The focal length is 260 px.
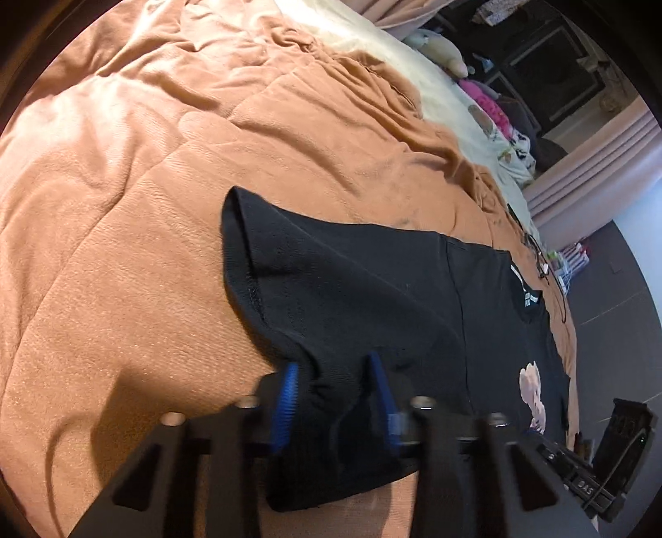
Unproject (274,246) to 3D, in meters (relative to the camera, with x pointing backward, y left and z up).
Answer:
(-0.125, 0.029, 0.020)

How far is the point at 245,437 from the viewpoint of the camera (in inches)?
2.39

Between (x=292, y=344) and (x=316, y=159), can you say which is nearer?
(x=292, y=344)

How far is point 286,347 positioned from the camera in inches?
4.43

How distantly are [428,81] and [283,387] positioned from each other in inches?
29.99

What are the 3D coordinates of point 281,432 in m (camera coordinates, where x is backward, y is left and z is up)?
(-0.066, 0.015, -0.044)

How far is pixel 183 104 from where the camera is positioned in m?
0.145

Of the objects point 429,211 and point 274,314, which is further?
point 429,211

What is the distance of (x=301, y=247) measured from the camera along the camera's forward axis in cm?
12.9

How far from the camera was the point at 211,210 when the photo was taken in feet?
0.414

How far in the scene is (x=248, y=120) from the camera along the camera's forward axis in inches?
6.81

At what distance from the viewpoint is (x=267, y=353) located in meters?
0.112

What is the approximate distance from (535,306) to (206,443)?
0.544 m

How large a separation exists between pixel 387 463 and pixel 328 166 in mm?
220

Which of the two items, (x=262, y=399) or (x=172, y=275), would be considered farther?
(x=172, y=275)

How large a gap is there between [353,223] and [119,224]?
0.158 m

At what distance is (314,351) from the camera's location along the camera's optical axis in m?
0.116

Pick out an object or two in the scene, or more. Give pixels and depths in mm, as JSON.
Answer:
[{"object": "orange blanket", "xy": [123, 269], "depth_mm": 86}]
